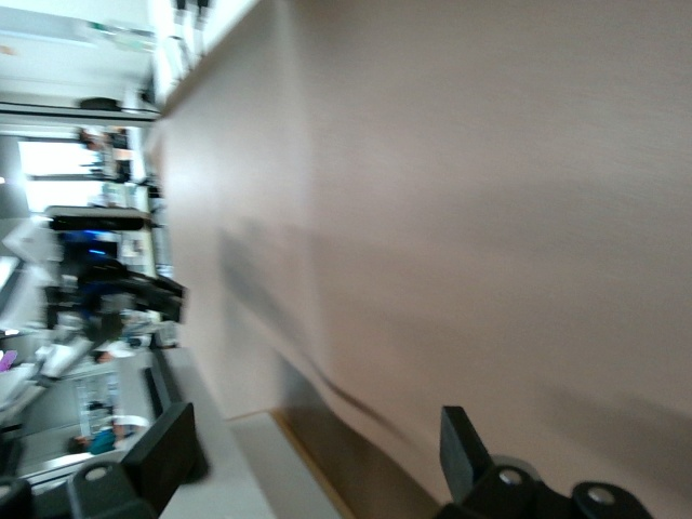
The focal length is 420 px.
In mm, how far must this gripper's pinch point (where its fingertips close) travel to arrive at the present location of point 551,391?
112

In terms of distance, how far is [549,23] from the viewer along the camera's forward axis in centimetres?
17.8

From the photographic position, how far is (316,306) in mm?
426

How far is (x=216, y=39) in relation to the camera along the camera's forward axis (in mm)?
647

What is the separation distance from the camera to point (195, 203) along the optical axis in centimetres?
92.8

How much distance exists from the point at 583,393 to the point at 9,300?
20.13 inches

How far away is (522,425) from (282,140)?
36.5cm

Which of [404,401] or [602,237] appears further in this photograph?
[404,401]

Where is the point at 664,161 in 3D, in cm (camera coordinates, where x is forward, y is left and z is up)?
(14.7, -11.2, 3.5)

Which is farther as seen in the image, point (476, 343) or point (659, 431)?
point (476, 343)

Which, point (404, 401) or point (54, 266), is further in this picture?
point (54, 266)

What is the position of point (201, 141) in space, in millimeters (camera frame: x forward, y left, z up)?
(805, 284, 232)

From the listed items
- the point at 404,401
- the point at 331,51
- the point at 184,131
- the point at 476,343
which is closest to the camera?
the point at 476,343

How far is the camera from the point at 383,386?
0.328m

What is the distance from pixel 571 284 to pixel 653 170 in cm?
5.6

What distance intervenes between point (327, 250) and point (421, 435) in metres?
0.181

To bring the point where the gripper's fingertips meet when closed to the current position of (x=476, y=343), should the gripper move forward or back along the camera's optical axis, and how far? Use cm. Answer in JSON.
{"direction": "forward", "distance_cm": 7.3}

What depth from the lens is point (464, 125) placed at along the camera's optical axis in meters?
0.227

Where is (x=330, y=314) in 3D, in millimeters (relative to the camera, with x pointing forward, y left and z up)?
(400, 18, -50)

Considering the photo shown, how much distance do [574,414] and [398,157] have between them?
0.597 feet

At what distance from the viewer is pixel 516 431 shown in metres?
0.218

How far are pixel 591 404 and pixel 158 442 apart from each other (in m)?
0.172

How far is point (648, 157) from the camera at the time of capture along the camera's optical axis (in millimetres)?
151

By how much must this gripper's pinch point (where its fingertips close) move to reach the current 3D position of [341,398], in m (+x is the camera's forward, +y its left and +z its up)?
(0.236, -0.004, -0.071)

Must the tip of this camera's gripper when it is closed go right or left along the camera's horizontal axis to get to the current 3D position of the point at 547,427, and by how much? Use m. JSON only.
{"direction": "right", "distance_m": 0.107}

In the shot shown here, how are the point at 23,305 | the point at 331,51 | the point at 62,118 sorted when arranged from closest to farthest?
the point at 331,51
the point at 23,305
the point at 62,118

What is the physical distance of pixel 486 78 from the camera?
211 mm
